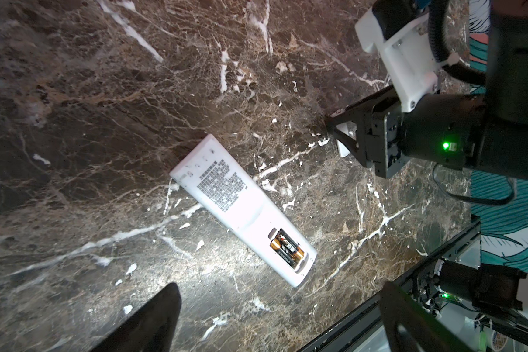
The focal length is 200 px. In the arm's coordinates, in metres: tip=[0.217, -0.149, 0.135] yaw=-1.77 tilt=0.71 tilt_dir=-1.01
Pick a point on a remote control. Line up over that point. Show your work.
Remote control: at (242, 208)
Where the gripper would land: (207, 231)
Offset right in the picture ~ 0.027 m
Offset up in the picture ~ 0.021 m
Picture right, in the arm's axes = (cos(yaw), sin(yaw)) = (cos(-1.77), sin(-1.77)) = (-0.198, -0.980)
Picture up, in the arm's axes = (-sin(yaw), cos(yaw)) = (0.980, -0.198)
Move = offset right * picture right + offset up * picture up = 0.027 * (-0.198, -0.980) + 0.021 * (0.980, -0.198) = (0.015, -0.031) m
Target = tip + move = (0.217, -0.149) + (0.015, -0.031) = (0.232, -0.180) m
Distance to move = sqrt(0.015**2 + (-0.031)**2) = 0.034 m
Already lined up (within 0.02 m)? 0.034 >= 0.02, so no
